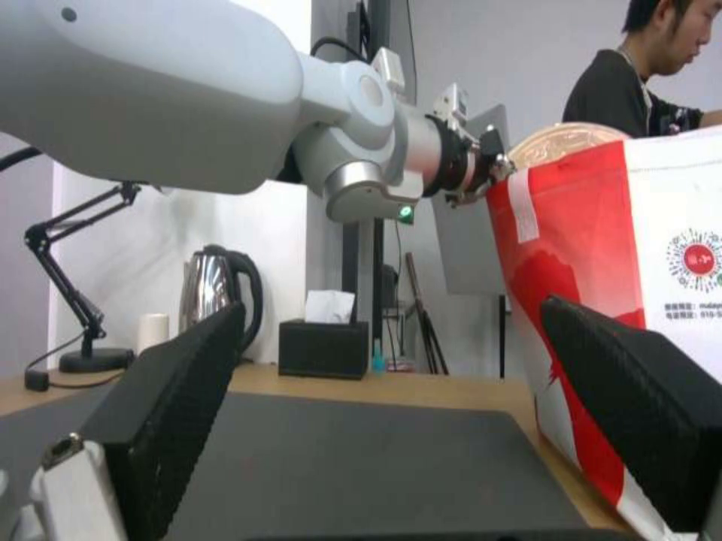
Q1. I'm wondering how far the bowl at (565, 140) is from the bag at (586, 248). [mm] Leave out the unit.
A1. 125

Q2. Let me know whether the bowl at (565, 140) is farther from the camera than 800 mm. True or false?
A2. false

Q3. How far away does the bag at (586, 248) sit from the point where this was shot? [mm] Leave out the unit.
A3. 358

